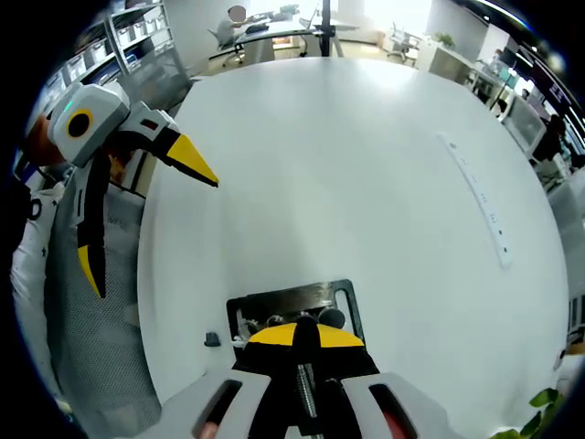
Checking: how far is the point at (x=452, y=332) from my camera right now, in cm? 17.0
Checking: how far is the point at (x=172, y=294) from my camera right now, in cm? 19.9
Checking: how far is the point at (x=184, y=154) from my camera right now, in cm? 11.3
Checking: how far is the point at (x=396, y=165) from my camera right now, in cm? 26.2
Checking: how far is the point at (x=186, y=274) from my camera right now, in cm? 20.9
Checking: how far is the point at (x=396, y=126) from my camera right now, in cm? 29.9
